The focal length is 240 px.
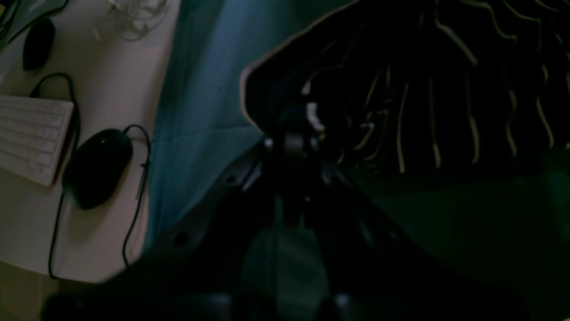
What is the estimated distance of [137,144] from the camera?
316 mm

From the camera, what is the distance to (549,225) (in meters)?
0.176

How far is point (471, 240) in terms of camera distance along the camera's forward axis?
0.190m

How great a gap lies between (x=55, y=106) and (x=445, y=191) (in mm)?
507

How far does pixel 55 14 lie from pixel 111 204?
451 millimetres

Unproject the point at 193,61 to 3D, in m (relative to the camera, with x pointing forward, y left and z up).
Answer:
(0.320, 0.128, 0.135)

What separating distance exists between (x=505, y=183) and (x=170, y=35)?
0.430 meters

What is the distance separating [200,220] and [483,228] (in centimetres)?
21.8

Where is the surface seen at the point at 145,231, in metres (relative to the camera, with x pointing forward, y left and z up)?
(0.279, 0.166, -0.078)

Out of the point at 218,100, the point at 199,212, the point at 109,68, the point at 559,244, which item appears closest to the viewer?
the point at 199,212

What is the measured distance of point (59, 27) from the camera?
450 millimetres

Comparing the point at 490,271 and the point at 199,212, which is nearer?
the point at 199,212

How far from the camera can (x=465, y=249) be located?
0.189m

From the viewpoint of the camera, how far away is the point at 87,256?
297 millimetres

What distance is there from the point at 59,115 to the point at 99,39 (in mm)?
151

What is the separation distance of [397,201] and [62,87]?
532 millimetres

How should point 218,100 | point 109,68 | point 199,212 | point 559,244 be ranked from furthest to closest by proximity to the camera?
point 109,68
point 218,100
point 559,244
point 199,212

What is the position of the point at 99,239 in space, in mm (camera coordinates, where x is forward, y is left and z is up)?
(298, 237, -94)

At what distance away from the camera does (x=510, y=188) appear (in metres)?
0.189

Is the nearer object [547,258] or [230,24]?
[547,258]

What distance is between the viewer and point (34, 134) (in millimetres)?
360

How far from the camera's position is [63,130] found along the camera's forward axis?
1.103ft

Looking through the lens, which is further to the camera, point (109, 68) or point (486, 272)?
point (109, 68)
